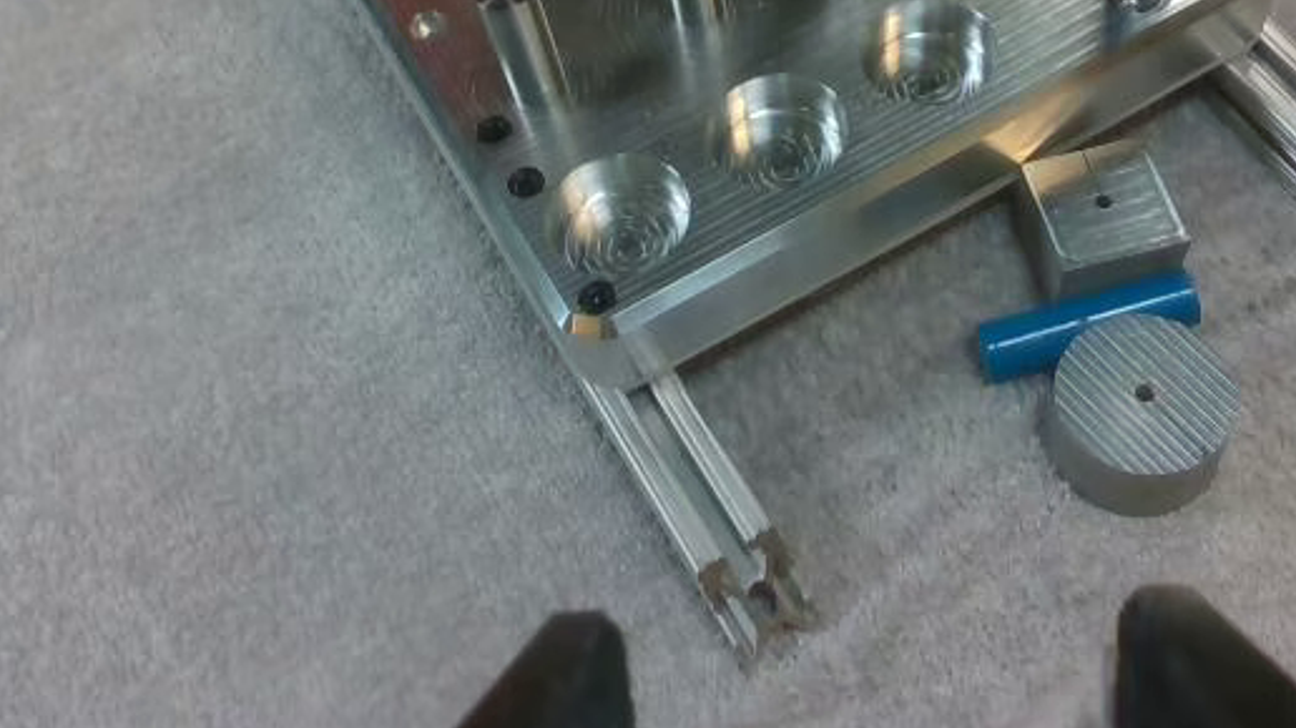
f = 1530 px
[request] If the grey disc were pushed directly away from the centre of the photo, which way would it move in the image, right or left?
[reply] right
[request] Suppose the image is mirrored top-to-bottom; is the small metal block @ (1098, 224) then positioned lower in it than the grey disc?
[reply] yes
